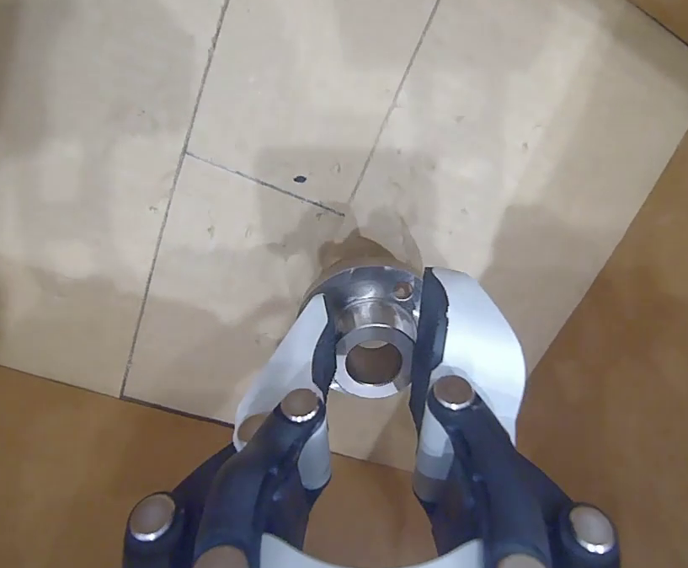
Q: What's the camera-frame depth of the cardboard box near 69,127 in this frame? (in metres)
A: It's about 0.15 metres away.
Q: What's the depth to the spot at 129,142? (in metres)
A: Its depth is about 0.15 metres.
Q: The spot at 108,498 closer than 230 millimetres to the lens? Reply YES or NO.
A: YES
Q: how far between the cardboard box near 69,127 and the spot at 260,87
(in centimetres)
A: It comes to 7 centimetres.
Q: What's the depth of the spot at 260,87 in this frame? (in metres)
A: About 0.15 metres.
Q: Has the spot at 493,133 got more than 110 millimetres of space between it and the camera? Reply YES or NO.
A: YES
